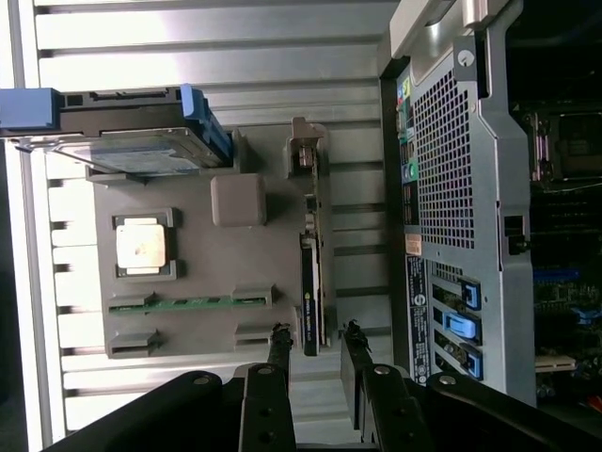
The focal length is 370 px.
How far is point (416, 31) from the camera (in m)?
0.252
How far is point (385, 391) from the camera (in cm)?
9.4
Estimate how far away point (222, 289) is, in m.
0.345
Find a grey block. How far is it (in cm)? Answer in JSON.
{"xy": [237, 193], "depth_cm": 20.5}
